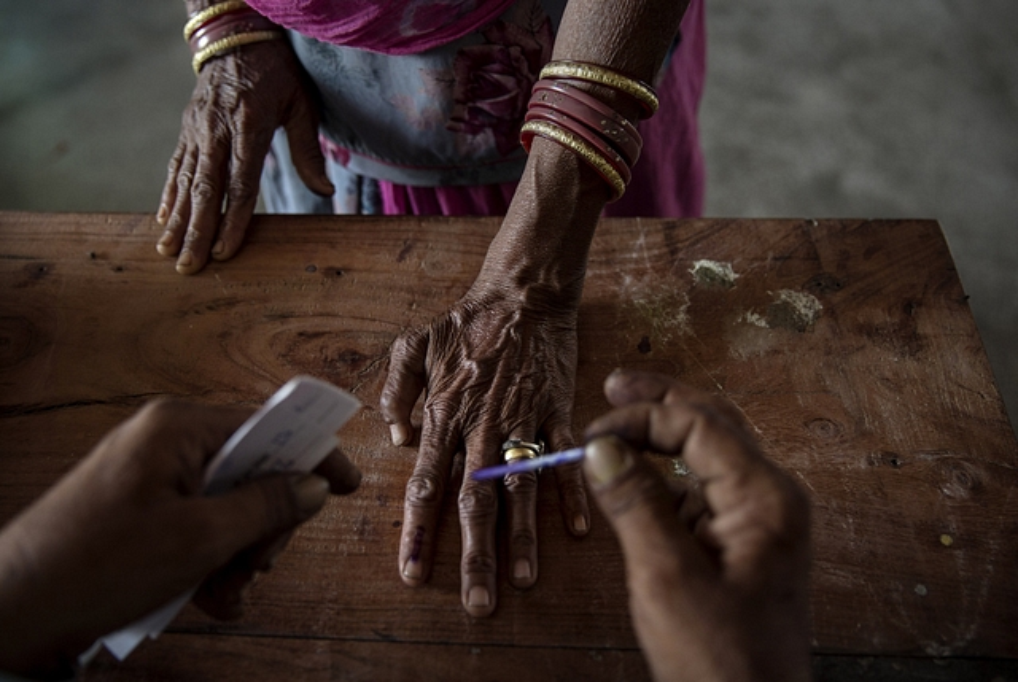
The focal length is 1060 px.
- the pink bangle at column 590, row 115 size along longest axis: 68mm
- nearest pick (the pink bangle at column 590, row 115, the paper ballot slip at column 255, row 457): the paper ballot slip
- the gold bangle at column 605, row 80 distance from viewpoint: 578mm
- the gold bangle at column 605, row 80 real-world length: 62mm
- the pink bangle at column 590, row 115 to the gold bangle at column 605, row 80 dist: 20mm
